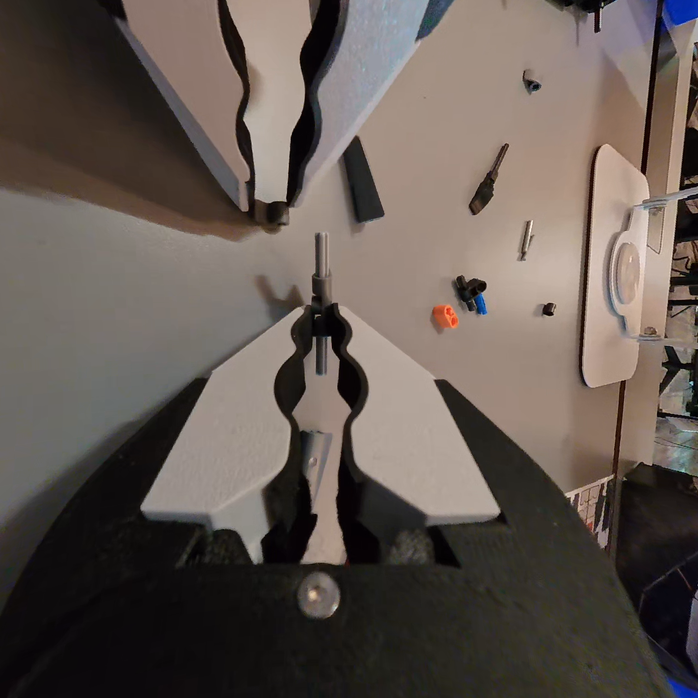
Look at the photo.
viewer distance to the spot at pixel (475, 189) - 229 millimetres.
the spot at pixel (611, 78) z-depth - 357 millimetres.
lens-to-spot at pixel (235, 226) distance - 131 millimetres.
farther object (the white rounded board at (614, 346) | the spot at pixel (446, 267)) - The white rounded board at (614, 346).
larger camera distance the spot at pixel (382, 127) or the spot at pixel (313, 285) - The spot at pixel (382, 127).
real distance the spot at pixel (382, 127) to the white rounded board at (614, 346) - 363 millimetres.
